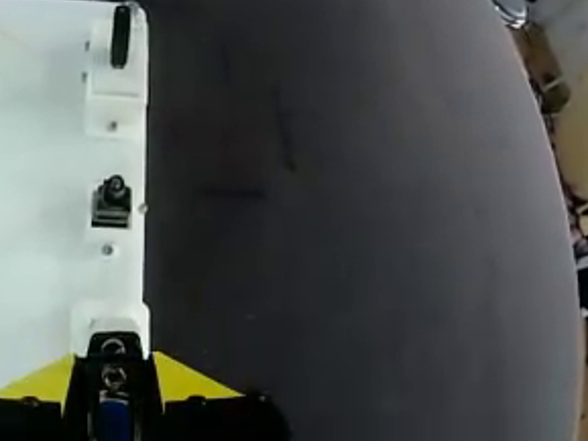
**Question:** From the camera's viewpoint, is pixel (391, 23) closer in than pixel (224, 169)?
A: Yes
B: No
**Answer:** B

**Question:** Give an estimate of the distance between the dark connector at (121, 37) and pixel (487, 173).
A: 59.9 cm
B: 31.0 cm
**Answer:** B

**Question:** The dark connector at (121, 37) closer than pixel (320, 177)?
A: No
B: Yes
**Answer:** B

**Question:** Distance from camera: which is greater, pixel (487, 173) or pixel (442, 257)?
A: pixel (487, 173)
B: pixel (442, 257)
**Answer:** A

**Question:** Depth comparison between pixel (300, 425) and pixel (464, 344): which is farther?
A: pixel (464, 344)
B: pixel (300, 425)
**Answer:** A

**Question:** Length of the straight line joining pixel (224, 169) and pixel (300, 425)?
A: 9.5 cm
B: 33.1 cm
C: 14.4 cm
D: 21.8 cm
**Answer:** C

